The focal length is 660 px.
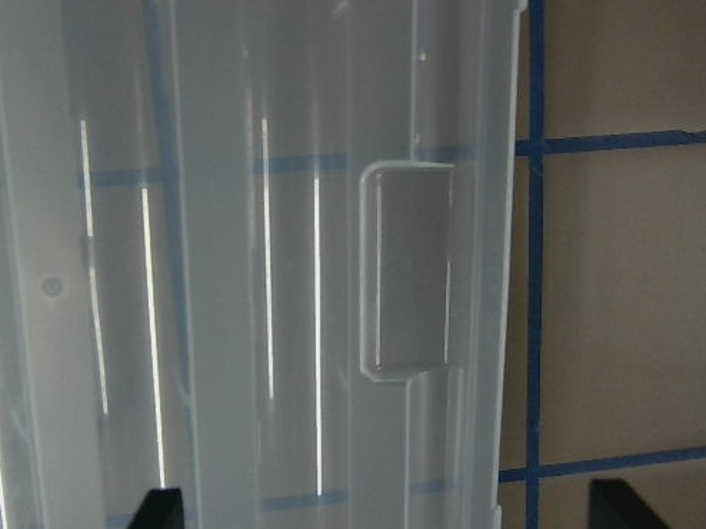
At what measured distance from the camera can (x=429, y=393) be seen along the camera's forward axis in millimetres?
473

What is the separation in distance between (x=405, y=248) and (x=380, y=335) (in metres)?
0.06

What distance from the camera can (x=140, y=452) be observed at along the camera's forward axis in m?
0.45

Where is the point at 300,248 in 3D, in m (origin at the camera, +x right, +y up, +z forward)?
(-0.035, 0.011, 0.439)

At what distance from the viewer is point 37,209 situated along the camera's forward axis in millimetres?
408

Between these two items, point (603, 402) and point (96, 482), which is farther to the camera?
point (603, 402)

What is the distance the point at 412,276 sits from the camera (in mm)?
454

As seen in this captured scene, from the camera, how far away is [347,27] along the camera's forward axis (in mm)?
414

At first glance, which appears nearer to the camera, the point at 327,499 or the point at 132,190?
the point at 132,190

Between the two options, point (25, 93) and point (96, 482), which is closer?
point (25, 93)

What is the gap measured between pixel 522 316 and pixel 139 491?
293 millimetres

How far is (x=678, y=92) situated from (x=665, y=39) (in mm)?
36

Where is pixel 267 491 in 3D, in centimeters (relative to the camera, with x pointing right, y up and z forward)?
(-6.1, -16.2, 47.4)

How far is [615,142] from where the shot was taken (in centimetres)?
45.4

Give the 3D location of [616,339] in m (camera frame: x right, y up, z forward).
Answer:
(0.190, -0.054, 0.486)

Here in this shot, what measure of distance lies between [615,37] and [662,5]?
3.7 centimetres

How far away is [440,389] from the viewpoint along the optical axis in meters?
0.47

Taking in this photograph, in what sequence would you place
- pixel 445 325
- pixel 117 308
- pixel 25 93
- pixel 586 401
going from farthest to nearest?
pixel 586 401, pixel 445 325, pixel 117 308, pixel 25 93

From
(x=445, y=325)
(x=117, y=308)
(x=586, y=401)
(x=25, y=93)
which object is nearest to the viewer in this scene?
(x=25, y=93)

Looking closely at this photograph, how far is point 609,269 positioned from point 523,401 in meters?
0.11

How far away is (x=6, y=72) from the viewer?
0.39 meters

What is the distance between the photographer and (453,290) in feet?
1.48

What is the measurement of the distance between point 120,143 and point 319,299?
162mm
